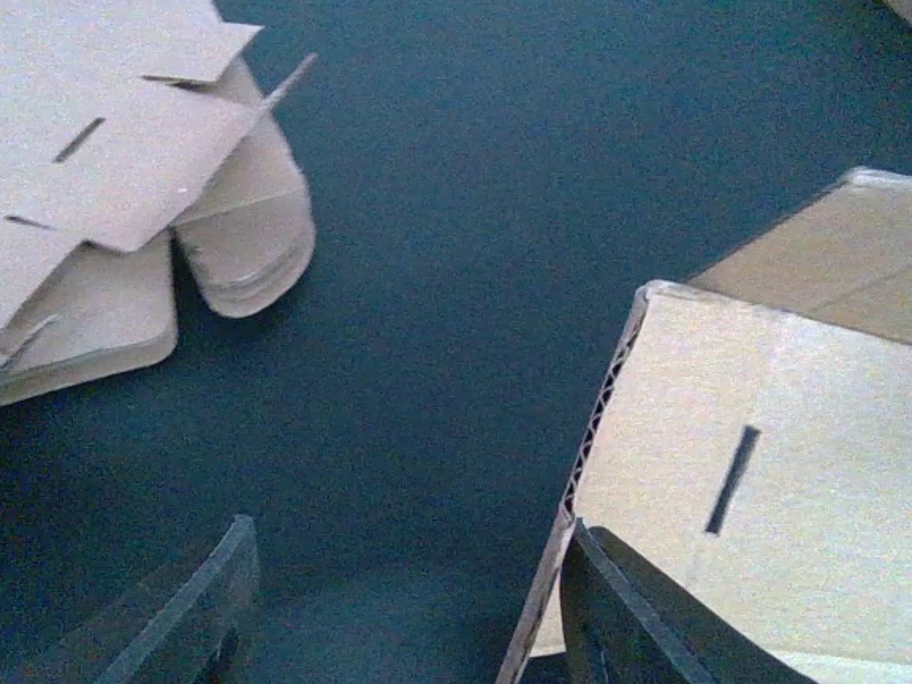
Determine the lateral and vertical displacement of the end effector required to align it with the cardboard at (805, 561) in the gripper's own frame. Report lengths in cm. Right: 10.2 centimetres, down: 4.8 centimetres.
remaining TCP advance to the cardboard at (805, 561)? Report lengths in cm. About 4.8 centimetres.
